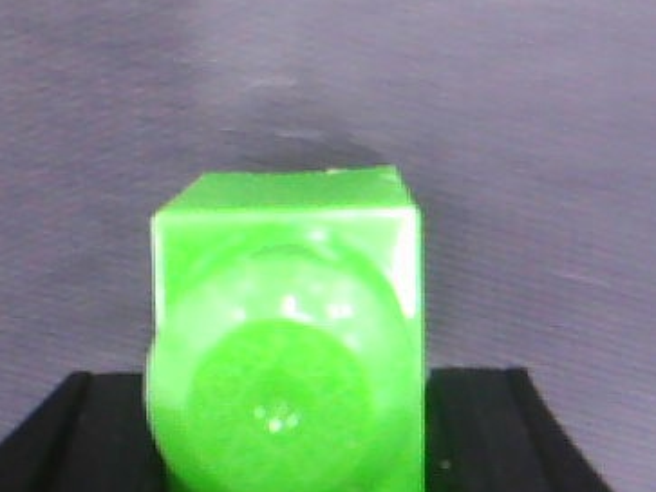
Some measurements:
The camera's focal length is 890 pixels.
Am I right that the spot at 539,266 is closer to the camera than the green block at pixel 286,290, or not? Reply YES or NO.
NO

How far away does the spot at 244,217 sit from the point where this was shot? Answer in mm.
~102 millimeters

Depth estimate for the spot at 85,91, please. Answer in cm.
~13.8 centimeters

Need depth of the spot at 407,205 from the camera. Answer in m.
~0.103 meters

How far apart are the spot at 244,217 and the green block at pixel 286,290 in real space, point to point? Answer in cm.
~1.3 centimeters

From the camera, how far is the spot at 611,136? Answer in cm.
~13.9 centimeters

